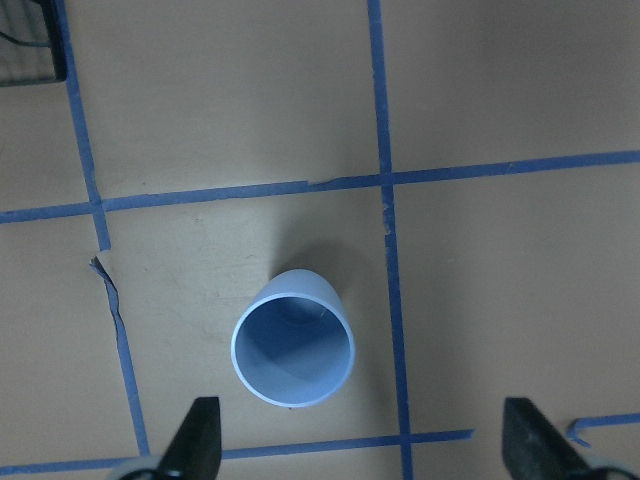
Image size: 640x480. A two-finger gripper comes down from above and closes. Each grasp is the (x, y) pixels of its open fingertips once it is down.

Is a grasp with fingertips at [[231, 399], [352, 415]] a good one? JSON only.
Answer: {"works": false, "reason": "misses"}

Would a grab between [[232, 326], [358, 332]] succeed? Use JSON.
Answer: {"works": true}

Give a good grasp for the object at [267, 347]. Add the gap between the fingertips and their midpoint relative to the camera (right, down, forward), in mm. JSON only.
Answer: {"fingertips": [[232, 326], [357, 343]], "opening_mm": 90, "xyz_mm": [-19, 66, 330]}

